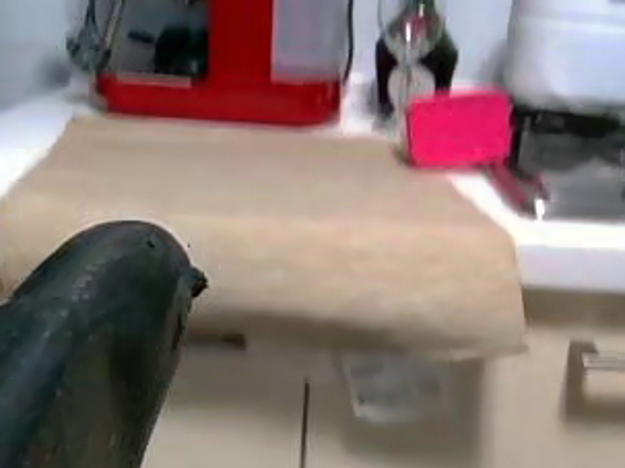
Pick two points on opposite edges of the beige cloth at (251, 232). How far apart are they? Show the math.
Actual span ≈ 33.2 cm
Endpoints: (0, 207), (513, 259)
Span in pixels = √((513 − 0)² + (259 − 207)²) = 516 px
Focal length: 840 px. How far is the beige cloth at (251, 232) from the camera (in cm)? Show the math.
Distance from the camera = focal length × actual span / span in pixels = 840 × 33.2 / 516 = 54.0 cm
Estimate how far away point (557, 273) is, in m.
0.575
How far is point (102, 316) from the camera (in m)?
0.076
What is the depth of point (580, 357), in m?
0.601
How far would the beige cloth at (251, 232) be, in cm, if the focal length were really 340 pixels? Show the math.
Distance from the camera = focal length × actual span / span in pixels = 340 × 33.2 / 516 = 21.9 cm
